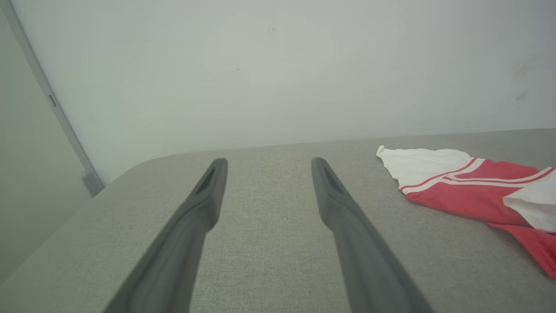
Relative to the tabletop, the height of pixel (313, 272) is 0.0 cm.
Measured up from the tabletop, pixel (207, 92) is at 9.9 cm.
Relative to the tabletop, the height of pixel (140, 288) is 16.4 cm.
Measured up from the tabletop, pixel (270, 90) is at 8.2 cm.
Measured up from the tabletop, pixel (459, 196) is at 1.6 cm.
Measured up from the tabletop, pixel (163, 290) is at 16.1 cm.
